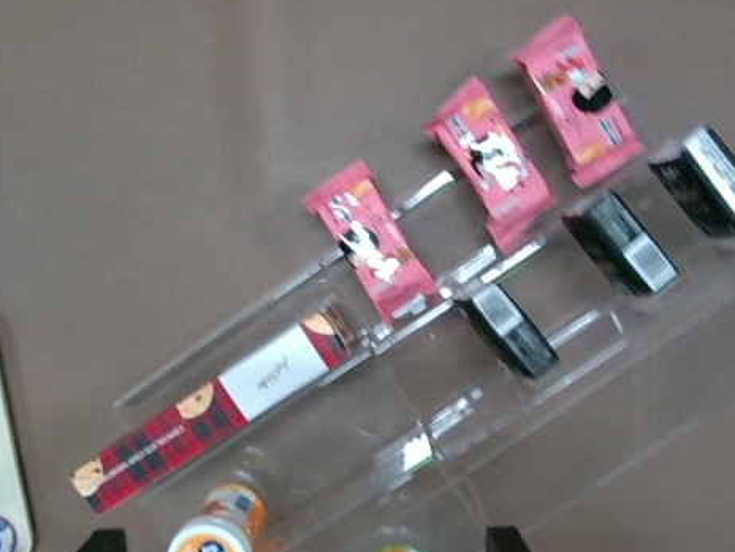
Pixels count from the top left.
Prompt: Find the left/right offset of the small round cups located at (209, 551) relative to the tips of the gripper.
Response: left: 8.5 cm

Prompt: Find the left/right offset of the pink snack packets located at (471, 156) relative to the tips of the gripper.
Response: right: 10.1 cm

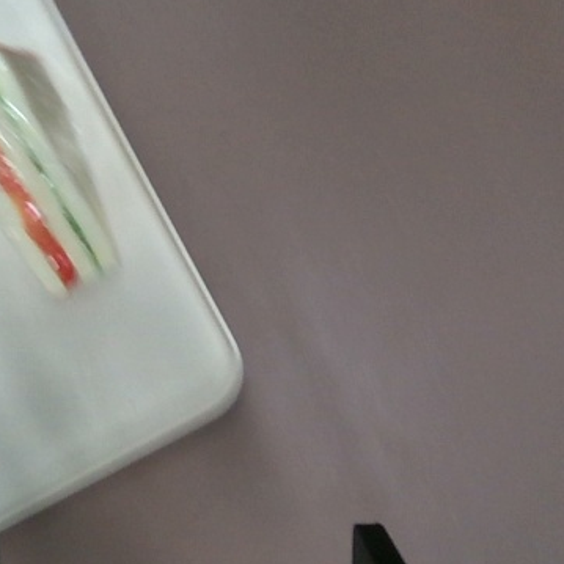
Prompt: Find the left/right offset of the tray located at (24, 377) relative to the tips of the gripper.
Response: left: 11.7 cm

